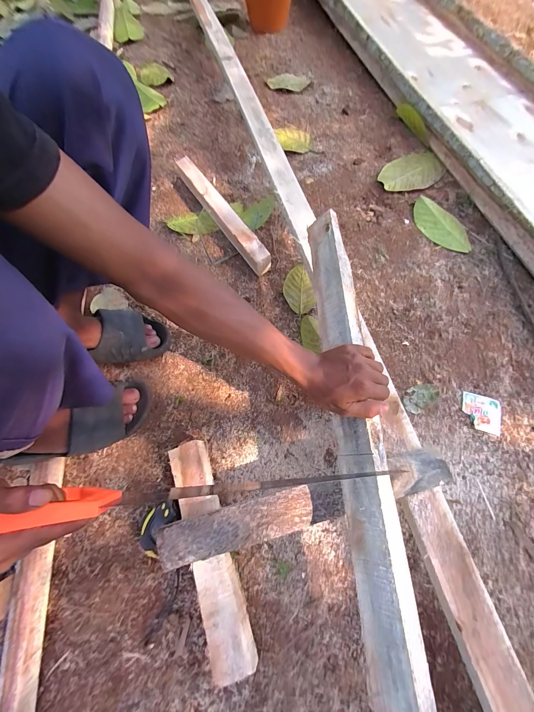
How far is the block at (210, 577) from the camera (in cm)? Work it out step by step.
Endpoints: (190, 441), (238, 682)
True span ≈ 39.5 cm
Span in the image = √((238 - 190)² + (682 - 441)²) = 246 px
Focal length ≈ 280 px
Depth = focal length × true span / span in the image = 280 × 39.5 / 246 = 45.0 cm
